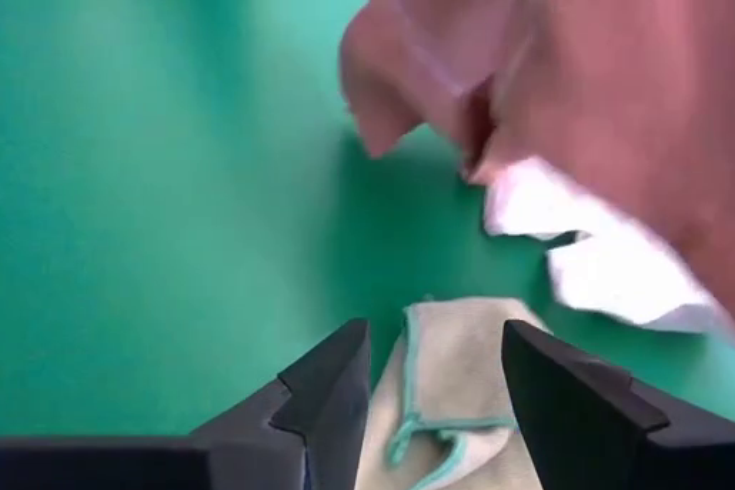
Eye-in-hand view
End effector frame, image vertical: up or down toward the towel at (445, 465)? down
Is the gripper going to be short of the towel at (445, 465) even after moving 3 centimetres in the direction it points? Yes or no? Yes
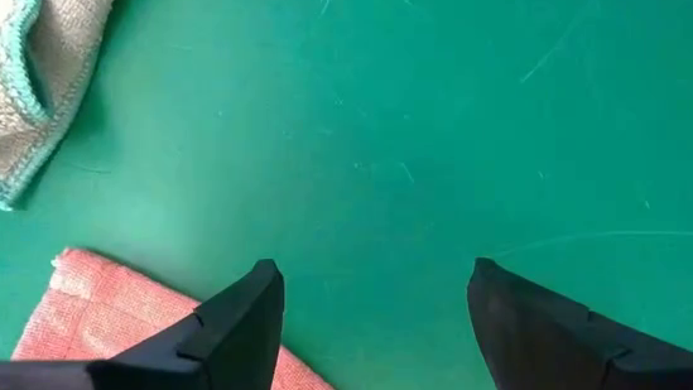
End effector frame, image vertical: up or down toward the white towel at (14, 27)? up
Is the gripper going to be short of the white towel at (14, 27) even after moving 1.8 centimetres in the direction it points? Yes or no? Yes
